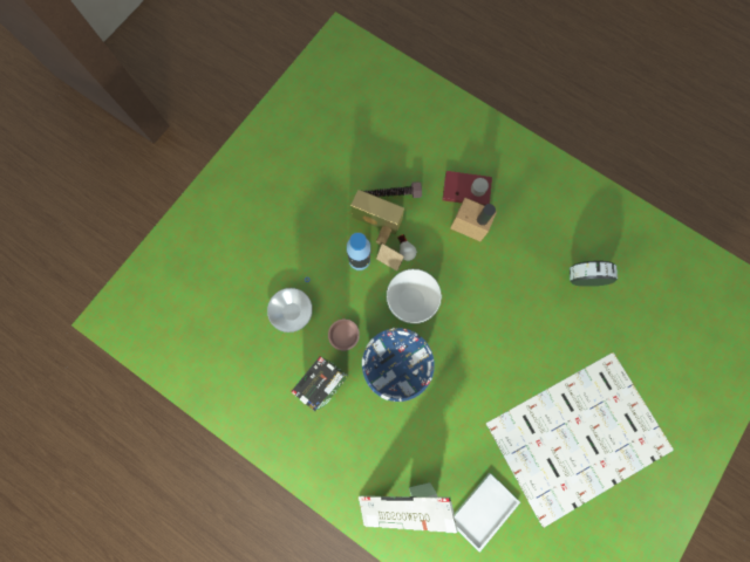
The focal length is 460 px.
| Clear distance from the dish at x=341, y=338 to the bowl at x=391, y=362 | 1.5 inches |
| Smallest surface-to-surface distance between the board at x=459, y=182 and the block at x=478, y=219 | 0.6 inches |
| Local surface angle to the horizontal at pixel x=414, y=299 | 0 degrees |
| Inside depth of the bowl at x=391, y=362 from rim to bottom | 2.3 inches |
